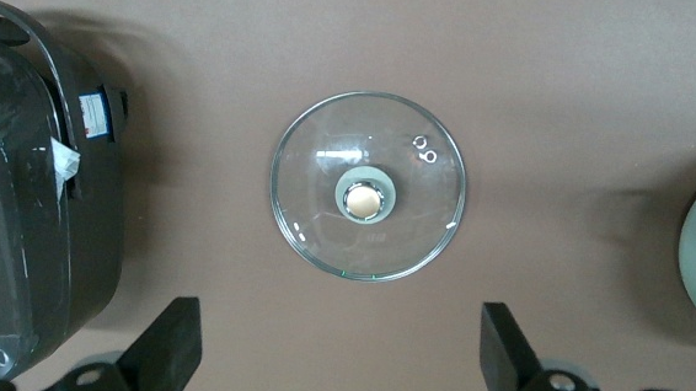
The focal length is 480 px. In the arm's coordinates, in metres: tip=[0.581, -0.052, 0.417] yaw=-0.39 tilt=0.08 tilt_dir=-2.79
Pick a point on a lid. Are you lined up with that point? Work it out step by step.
Lid: at (369, 176)
Going straight down, the gripper lands at: (383, 150)
Error right in the image: about -0.016 m
Error up in the image: about -0.025 m
Image right, in the arm's axes = (cos(yaw), sin(yaw)) = (cos(-0.39), sin(-0.39)) = (0.925, -0.380)
Image up, in the arm's axes = (-sin(yaw), cos(yaw)) = (0.380, 0.925)
Move = error right * image right + error up * image up = -0.016 * (0.925, -0.380) + (-0.025) * (0.380, 0.925) = (-0.024, -0.017) m
New position = tip + move = (0.581, -0.052) + (-0.024, -0.017) = (0.557, -0.069) m
Length of the move = sqrt((-0.024)^2 + (-0.017)^2) = 0.029 m
Lined up (within 0.02 m)? 0.029 >= 0.02, so no
